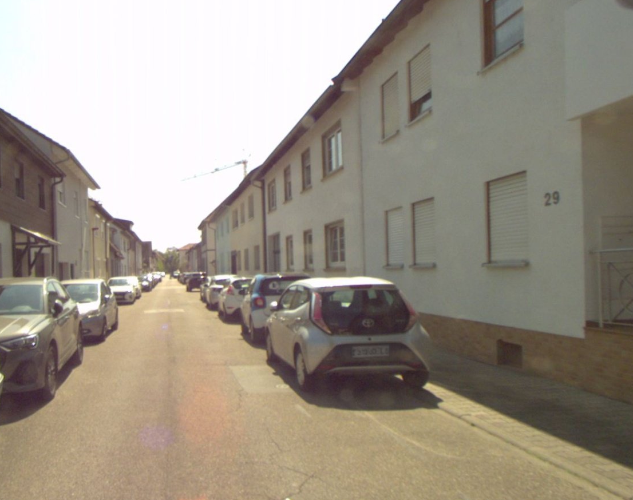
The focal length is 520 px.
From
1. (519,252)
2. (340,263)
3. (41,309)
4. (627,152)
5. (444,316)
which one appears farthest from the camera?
(340,263)

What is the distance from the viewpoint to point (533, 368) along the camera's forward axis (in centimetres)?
794

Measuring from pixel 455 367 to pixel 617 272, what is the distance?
10.3ft

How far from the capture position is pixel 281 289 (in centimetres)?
1151

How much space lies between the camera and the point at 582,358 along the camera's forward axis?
721 centimetres

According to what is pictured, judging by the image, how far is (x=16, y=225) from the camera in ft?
46.7

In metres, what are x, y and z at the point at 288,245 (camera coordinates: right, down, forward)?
(-1.39, -0.18, 21.99)

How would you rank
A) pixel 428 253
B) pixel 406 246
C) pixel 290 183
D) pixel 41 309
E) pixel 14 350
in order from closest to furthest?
pixel 14 350 < pixel 41 309 < pixel 428 253 < pixel 406 246 < pixel 290 183

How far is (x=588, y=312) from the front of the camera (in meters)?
7.14

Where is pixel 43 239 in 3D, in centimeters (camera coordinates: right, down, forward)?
(-876, -39, 1516)

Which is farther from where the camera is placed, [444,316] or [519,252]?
[444,316]

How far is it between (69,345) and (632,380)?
7044 mm

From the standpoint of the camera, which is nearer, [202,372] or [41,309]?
[41,309]

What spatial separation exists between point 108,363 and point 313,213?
1027 cm

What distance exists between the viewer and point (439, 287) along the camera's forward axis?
34.1ft

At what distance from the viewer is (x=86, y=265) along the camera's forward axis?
88.8 ft

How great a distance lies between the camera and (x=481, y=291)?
909 centimetres

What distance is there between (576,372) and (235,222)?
3176cm

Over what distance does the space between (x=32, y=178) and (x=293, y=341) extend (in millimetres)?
13717

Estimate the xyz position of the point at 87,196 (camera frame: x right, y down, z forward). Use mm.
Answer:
(-13464, -3231, 28521)

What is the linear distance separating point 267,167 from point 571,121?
55.9 feet

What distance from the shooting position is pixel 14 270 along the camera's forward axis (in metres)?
14.0

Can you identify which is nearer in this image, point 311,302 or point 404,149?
point 311,302
